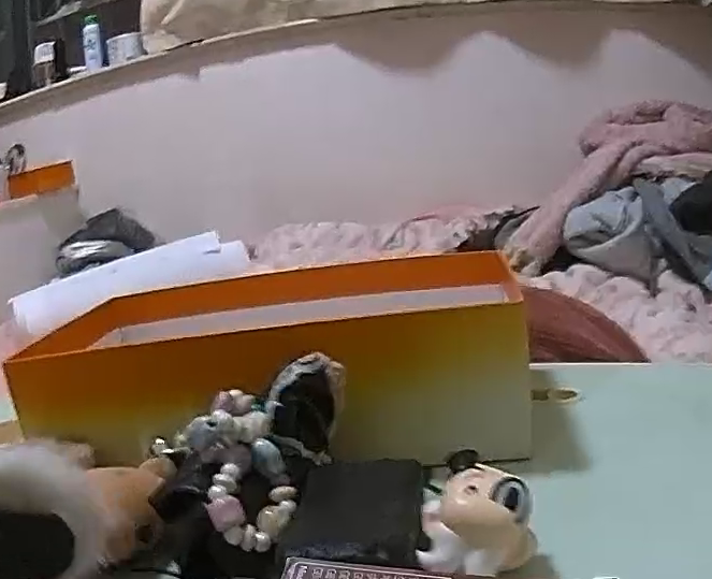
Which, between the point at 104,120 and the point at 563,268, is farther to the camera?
the point at 104,120

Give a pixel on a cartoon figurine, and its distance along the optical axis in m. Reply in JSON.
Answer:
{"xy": [487, 512], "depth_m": 0.165}

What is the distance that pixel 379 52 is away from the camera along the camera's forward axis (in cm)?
149.0

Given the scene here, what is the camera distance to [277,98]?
61.63 inches

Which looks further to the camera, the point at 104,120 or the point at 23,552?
the point at 104,120

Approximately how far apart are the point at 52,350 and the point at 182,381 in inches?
4.16

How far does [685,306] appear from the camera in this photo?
914 mm

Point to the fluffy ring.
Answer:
(35, 480)

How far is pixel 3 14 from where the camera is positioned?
1.75 metres

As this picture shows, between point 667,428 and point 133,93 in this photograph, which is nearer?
point 667,428

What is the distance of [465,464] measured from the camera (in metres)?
0.19

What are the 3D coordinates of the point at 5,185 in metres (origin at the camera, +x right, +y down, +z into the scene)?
(-0.879, -0.300, 1.497)

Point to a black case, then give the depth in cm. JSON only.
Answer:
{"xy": [359, 512], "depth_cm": 18.4}

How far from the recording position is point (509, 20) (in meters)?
1.41

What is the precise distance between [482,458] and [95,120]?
5.578ft

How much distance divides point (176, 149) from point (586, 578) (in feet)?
5.34

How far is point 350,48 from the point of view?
1501mm

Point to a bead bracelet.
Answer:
(240, 480)

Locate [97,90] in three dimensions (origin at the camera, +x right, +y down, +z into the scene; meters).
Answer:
(-0.703, -0.566, 1.660)

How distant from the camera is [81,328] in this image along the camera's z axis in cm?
35.7

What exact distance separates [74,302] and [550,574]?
48.83 inches
